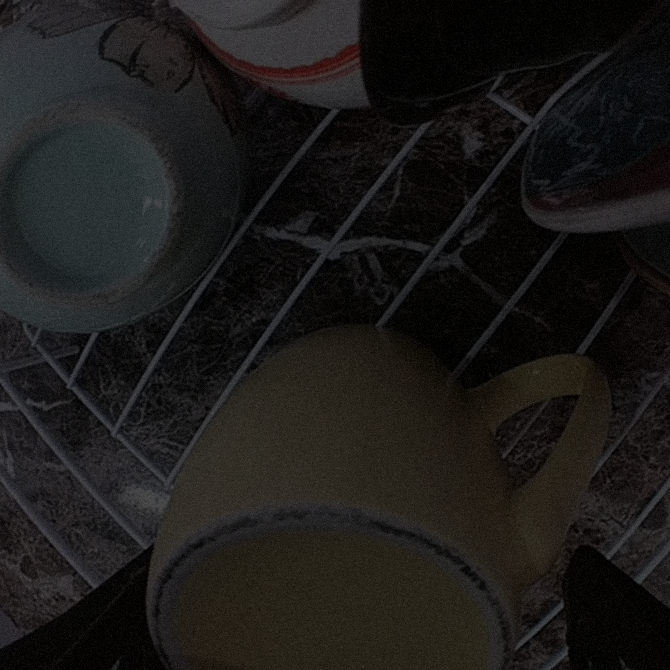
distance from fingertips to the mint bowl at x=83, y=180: 11.3 cm
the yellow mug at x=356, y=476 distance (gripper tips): 4.4 cm
